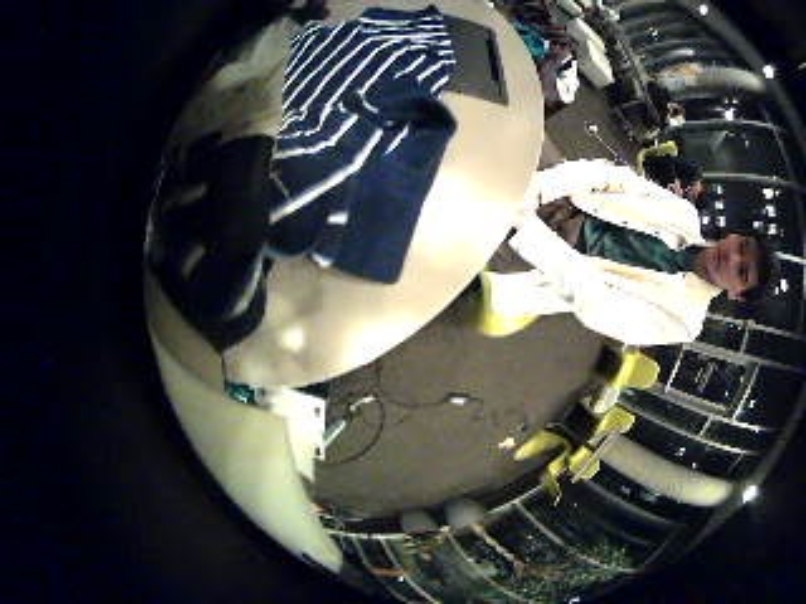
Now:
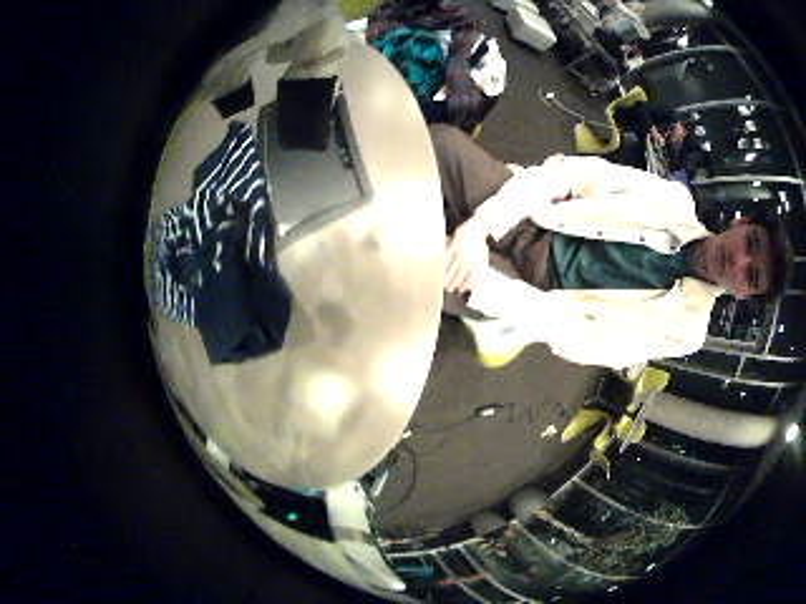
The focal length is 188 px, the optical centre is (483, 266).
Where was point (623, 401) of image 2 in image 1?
[584, 433]
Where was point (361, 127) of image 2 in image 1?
[506, 66]
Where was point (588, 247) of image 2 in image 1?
[612, 233]
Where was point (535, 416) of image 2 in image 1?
[499, 421]
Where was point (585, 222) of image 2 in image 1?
[614, 212]
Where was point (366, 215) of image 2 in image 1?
[501, 110]
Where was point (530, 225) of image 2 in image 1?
[568, 203]
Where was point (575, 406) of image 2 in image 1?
[538, 425]
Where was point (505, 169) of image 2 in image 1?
[559, 157]
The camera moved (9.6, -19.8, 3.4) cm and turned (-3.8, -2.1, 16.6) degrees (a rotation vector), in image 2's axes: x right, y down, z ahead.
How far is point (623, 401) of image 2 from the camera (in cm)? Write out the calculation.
Match in image 1: (584, 433)
Lens distortion: too large to triangulate
Estimated depth ≈ 176.6 cm
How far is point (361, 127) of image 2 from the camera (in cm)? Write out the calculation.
Match in image 1: (506, 66)
Lens distortion: too large to triangulate
Estimated depth ≈ 17.5 cm
